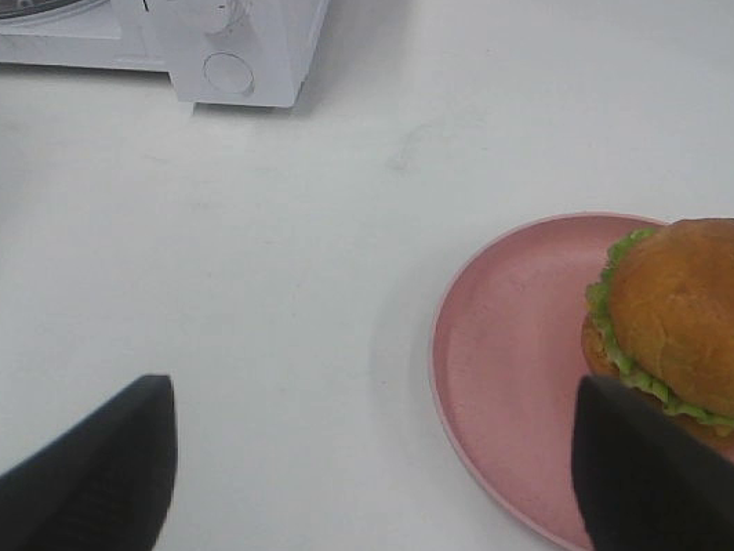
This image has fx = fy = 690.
<question>Which would the camera see as farther away: the spot at pixel (460,79) or the spot at pixel (731,336)?</question>
<answer>spot at pixel (460,79)</answer>
<question>Is it the case that the spot at pixel (667,253) is closer to the camera than the spot at pixel (280,111)?</question>
<answer>Yep.</answer>
<question>Work out how far the spot at pixel (676,385) is from the camera's viewpoint. I need it in metres.</question>
<answer>0.319</answer>
